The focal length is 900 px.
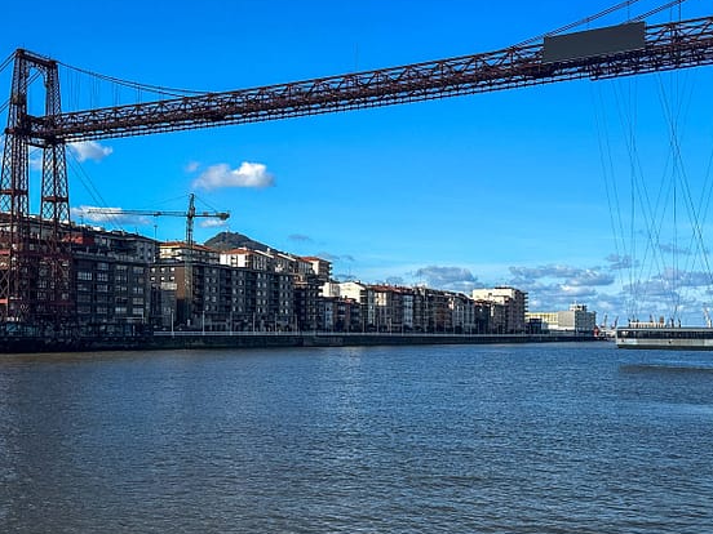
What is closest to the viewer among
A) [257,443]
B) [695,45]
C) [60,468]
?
[60,468]

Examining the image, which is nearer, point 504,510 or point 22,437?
point 504,510

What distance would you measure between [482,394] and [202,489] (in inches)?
1118

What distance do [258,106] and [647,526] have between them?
55011 millimetres

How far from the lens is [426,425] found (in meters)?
27.2

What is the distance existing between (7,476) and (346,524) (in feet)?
24.1

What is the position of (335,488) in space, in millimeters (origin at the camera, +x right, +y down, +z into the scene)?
(-365, 3760, 15209)

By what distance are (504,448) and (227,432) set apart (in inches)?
286

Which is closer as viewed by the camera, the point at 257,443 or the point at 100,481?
the point at 100,481

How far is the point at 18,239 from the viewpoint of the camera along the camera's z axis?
3009 inches

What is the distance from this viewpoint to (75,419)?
2674 cm

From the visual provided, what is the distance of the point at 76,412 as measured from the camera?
96.2 ft

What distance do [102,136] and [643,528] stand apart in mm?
65451

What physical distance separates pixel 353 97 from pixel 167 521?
165 feet

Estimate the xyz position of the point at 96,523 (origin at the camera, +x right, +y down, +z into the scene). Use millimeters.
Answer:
(-3576, 3522, 12274)

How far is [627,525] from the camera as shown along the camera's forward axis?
1222 centimetres

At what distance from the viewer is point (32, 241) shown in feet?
261

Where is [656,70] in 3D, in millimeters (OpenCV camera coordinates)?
(16790, -11001, 50942)

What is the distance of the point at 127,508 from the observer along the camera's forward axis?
13.2 meters

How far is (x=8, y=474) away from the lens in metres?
16.5

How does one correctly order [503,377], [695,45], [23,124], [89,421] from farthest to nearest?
[23,124] > [503,377] > [695,45] > [89,421]

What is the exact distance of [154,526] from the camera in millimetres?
11993
